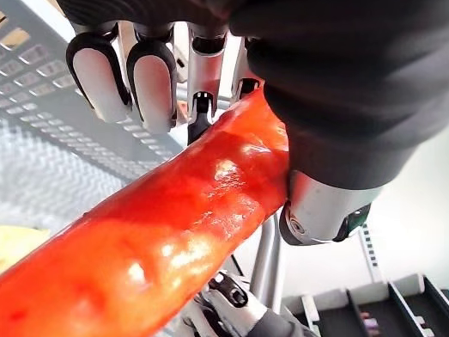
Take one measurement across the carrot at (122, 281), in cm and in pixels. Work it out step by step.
True span: about 4.2 cm
Edges: (78, 219), (156, 329)
Apparent span = sqrt((156 - 78)^2 + (329 - 219)^2) = 135 px
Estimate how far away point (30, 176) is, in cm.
31.7
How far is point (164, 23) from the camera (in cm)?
8.4
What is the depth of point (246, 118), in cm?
9.9
